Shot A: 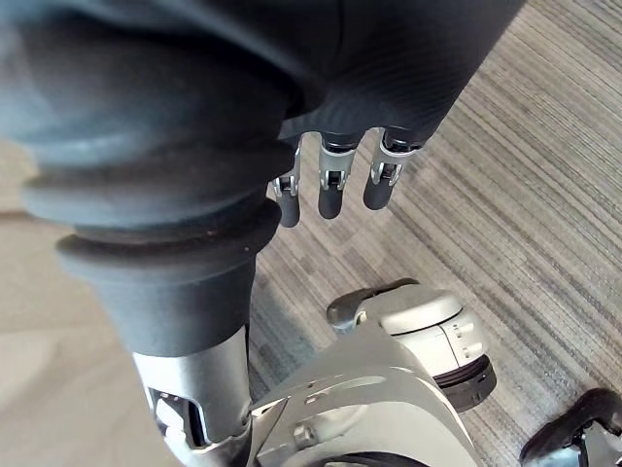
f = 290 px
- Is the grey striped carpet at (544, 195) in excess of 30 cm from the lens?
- yes
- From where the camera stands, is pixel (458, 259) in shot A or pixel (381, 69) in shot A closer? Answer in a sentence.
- Between pixel (458, 259) in shot A and pixel (381, 69) in shot A, the one more in the foreground is pixel (381, 69) in shot A.
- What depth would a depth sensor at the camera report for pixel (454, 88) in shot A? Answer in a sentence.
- In camera coordinates, pixel (454, 88) in shot A has a depth of 7.8 cm.
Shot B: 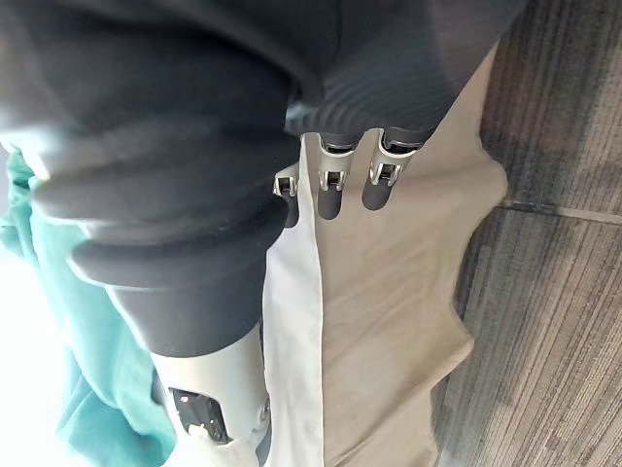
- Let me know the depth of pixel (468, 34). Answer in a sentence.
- Pixel (468, 34) lies at roughly 6.1 cm from the camera.
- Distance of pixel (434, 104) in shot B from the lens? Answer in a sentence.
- The estimated depth of pixel (434, 104) in shot B from the camera is 8.4 cm.
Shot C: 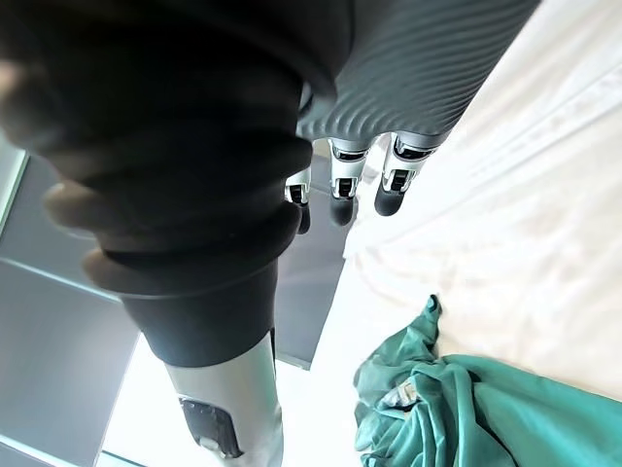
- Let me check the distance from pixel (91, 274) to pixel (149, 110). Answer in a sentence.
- A straight line from pixel (91, 274) to pixel (149, 110) would be 4.5 cm long.
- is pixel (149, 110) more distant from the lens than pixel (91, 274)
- no
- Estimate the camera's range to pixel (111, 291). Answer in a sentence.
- The camera sees pixel (111, 291) at a depth of 6.5 cm.
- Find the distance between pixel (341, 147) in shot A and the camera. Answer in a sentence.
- The distance from the camera to pixel (341, 147) in shot A is 14.6 cm.
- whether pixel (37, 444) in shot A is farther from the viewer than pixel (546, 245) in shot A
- no
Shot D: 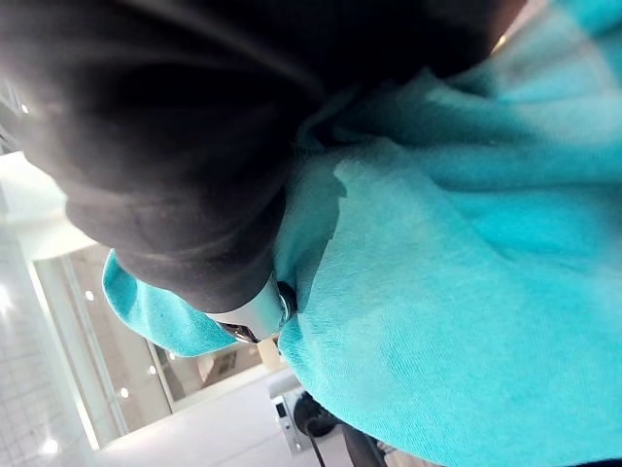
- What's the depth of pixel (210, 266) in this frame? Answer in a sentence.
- Measured from the camera, pixel (210, 266) is 6.8 cm away.
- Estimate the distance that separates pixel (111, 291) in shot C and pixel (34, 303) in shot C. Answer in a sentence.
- Taking depth into account, pixel (111, 291) in shot C and pixel (34, 303) in shot C are 213.6 cm apart.
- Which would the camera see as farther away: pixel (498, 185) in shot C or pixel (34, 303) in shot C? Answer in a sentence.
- Out of pixel (498, 185) in shot C and pixel (34, 303) in shot C, the one further from the camera is pixel (34, 303) in shot C.
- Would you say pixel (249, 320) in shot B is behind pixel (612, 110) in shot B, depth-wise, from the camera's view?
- no
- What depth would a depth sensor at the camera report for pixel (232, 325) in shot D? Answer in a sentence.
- The scene depth at pixel (232, 325) in shot D is 8.8 cm.
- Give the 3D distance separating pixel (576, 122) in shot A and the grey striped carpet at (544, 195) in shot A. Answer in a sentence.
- The straight-line distance between pixel (576, 122) in shot A and the grey striped carpet at (544, 195) in shot A is 13.8 cm.
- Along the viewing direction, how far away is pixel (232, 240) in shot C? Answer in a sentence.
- In camera coordinates, pixel (232, 240) in shot C has a depth of 6.2 cm.
